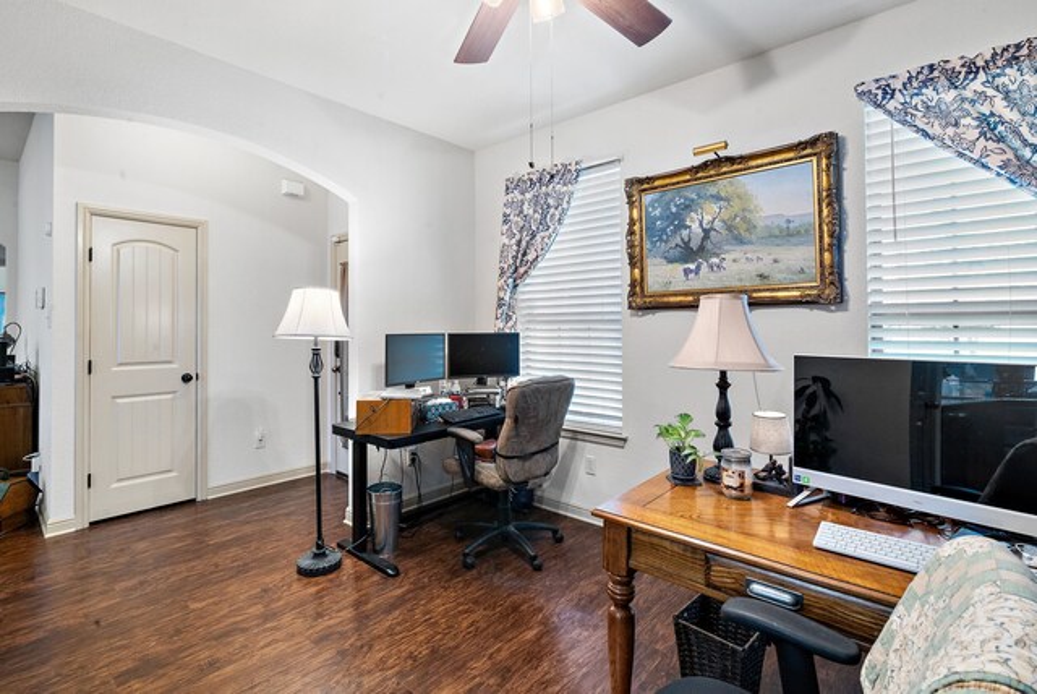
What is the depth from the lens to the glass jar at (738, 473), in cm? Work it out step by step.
Opposite edges: (736, 447), (736, 499)
Real size parallel to the image plane: about 18.1 cm
Size in pixels = 499 - 447 = 52 px
Focal length: about 490 px
Depth = focal length * real size / size in pixels = 490 * 18.1 / 52 = 170.6 cm
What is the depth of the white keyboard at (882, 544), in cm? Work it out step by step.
Opposite edges: (815, 532), (928, 560)
Real size parallel to the image plane: about 30.6 cm
Size in pixels = sqrt((928 - 815)^2 + (560 - 532)^2) = 116 px
Depth = focal length * real size / size in pixels = 490 * 30.6 / 116 = 129.3 cm
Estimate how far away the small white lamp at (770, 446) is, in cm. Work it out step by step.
Opposite edges: (769, 410), (772, 492)
Real size parallel to the image plane: about 30.1 cm
Size in pixels = sqrt((772 - 769)^2 + (492 - 410)^2) = 82 px
Depth = focal length * real size / size in pixels = 490 * 30.1 / 82 = 179.9 cm
